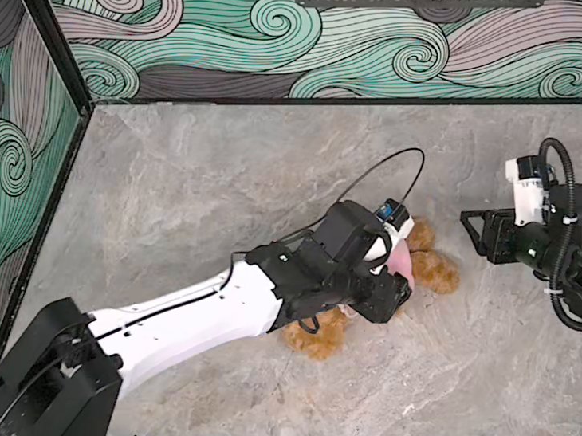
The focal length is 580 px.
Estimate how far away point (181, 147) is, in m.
1.156
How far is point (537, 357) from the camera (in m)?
0.888
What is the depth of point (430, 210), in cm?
106.2
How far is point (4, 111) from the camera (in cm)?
98.7
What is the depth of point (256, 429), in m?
0.817
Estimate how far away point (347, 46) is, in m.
1.165
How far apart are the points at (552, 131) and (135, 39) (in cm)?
86.5
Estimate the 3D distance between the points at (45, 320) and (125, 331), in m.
0.061
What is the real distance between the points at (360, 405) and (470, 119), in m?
0.623
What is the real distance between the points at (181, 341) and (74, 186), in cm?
71.6
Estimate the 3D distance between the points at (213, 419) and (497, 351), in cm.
43.6
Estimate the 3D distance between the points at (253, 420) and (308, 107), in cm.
62.5
